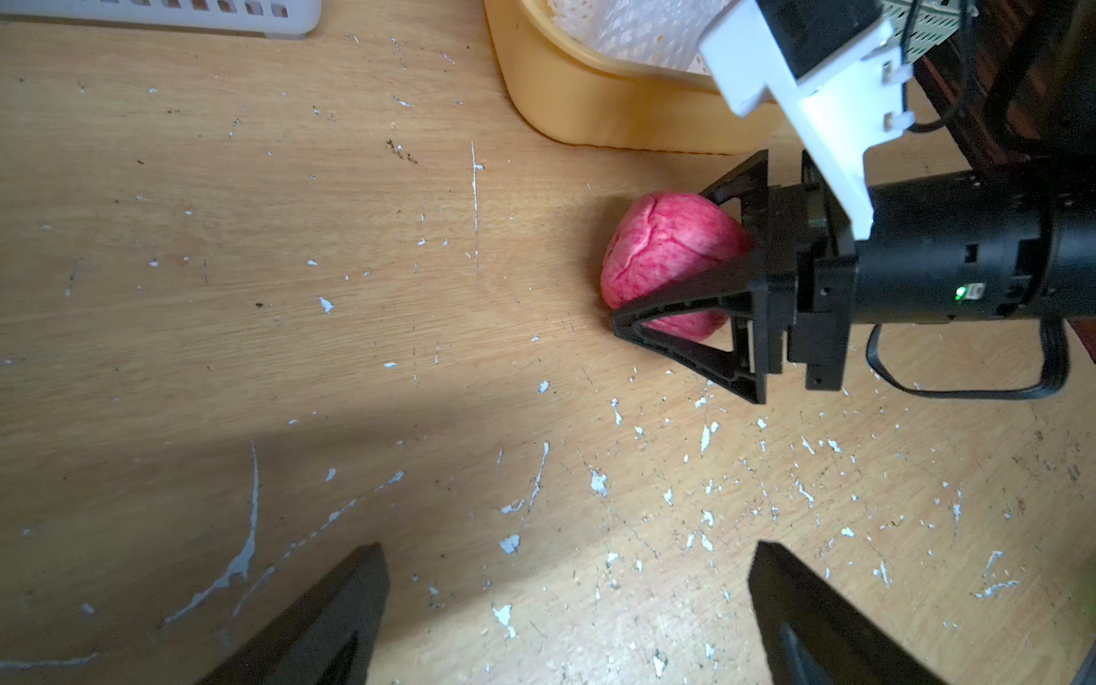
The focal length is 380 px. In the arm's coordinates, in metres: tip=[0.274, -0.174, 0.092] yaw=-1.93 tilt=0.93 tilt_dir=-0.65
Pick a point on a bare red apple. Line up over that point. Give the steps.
Bare red apple: pixel (664, 248)
Spot straight below the gripper: (491, 546)
Gap right in the picture ≈ 0.060 m
Gap up in the picture ≈ 0.119 m
Picture right, in the arm's axes = (cos(yaw), sin(yaw)) = (cos(-1.93), sin(-1.93)) = (-0.352, -0.936)
Picture up, in the arm's axes = (-sin(yaw), cos(yaw)) = (0.936, -0.352)
Move = gap right × picture right + gap up × picture up = 0.060 × (-0.352, -0.936) + 0.119 × (0.936, -0.352) = (0.090, -0.098) m
Goal = tip + move = (0.274, -0.174) + (0.090, -0.098) = (0.364, -0.272) m
Length of the move = √(0.090² + (-0.098)²) = 0.133 m
Lined up before moving (within 0.02 m)? 0.133 ≥ 0.02, so no
